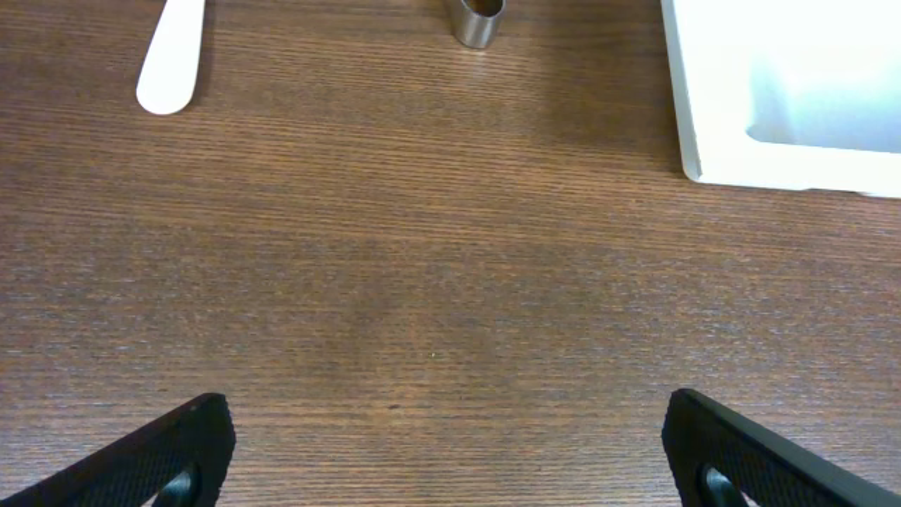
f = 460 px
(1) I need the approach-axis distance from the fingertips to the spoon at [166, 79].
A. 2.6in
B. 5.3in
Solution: B.
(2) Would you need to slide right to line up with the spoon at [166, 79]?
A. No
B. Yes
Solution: A.
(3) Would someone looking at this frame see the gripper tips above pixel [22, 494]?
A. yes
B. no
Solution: A.
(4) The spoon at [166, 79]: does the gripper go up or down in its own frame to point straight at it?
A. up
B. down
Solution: A.
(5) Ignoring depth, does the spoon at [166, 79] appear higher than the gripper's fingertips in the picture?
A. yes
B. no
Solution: A.
